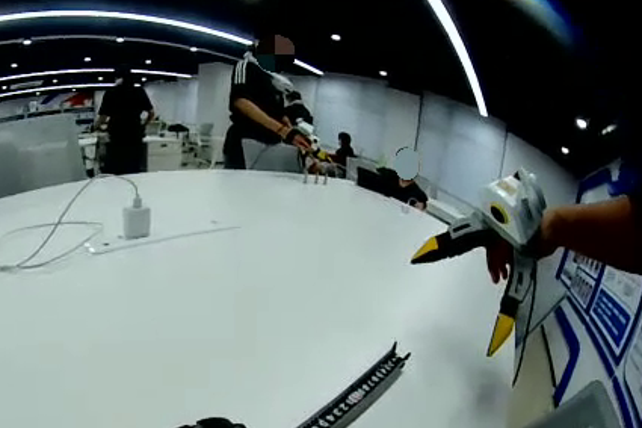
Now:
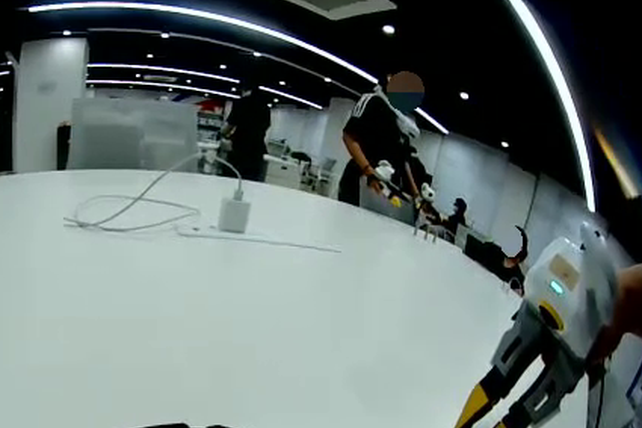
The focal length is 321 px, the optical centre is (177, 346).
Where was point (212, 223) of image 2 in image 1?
[118, 233]
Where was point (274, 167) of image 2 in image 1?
[153, 146]
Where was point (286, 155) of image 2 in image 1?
[163, 130]
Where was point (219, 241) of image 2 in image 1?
[131, 249]
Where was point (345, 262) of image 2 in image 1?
[246, 235]
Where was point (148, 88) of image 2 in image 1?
[16, 97]
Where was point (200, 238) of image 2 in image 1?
[112, 252]
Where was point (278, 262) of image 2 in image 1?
[188, 255]
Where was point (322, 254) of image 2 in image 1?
[224, 234]
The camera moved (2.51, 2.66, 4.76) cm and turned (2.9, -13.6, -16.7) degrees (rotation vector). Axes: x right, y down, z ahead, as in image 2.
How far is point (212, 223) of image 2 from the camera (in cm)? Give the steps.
Same point in image 1: (118, 233)
Lens distortion: too large to triangulate
Estimated depth ≈ 51.0 cm
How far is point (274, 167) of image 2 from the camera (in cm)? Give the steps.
Same point in image 1: (153, 146)
Lens distortion: too large to triangulate
Estimated depth ≈ 333.0 cm
